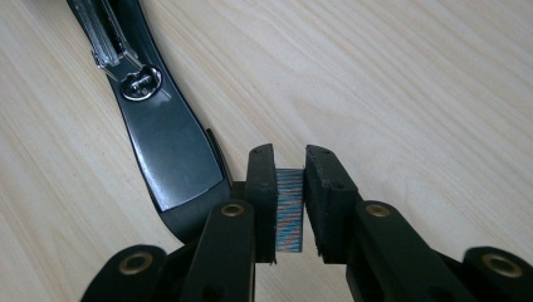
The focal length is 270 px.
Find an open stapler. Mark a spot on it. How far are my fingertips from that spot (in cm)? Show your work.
Where the fingertips would meet: at (287, 166), depth: about 11.2 cm
Open stapler: at (167, 151), depth: about 16.7 cm
Forward = object depth - fingertip depth = 16.7 - 11.2 = 5.5 cm
Right of the fingertips: about -6.9 cm
Down from the fingertips: about -0.6 cm
Distance = sqrt(forward^2 + right^2 + down^2) = sqrt(5.5^2 + (-6.9)^2 + (-0.6)^2) = 8.8 cm
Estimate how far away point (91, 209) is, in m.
0.179
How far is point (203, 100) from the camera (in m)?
0.190
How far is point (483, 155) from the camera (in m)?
0.169
